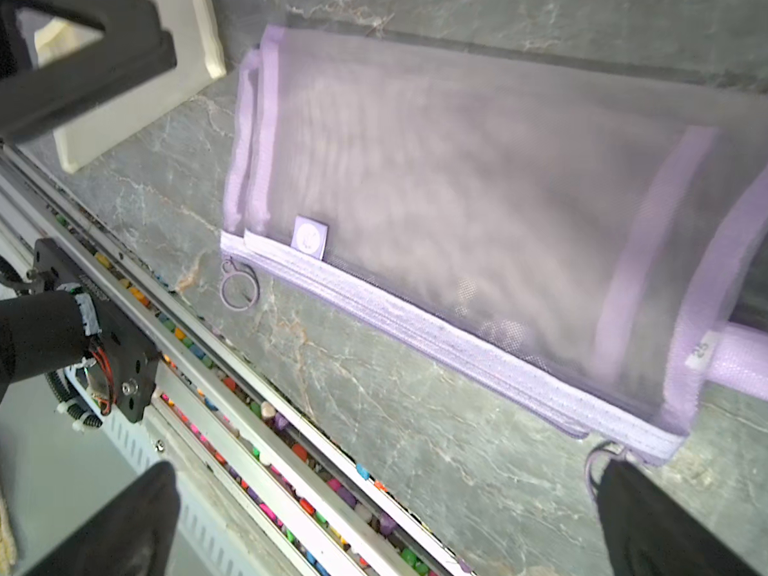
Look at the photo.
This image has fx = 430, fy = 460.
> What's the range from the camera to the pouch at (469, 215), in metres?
0.19 metres
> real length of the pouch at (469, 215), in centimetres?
25 centimetres
